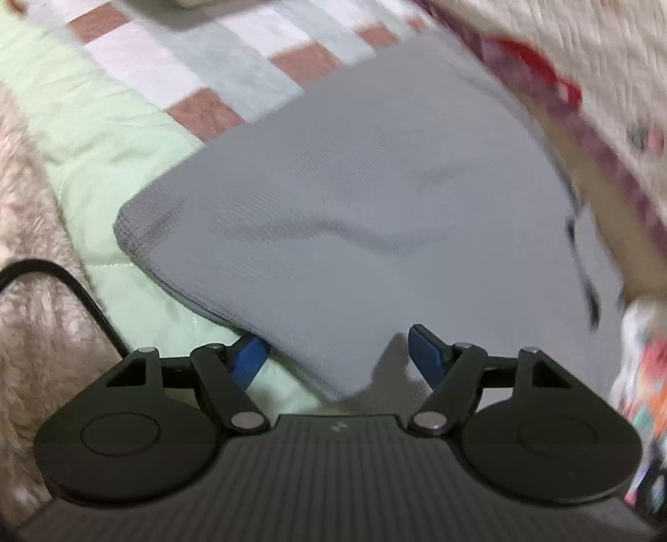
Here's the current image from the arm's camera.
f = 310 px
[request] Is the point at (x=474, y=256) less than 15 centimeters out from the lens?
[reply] No
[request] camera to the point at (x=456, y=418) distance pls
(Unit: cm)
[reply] 6 centimeters
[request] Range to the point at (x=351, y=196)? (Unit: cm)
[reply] 22 centimeters
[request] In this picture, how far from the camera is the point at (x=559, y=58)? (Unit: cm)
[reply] 33 centimeters
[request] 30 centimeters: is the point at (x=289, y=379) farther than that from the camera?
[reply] No
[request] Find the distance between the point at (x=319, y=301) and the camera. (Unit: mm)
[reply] 180 millimeters
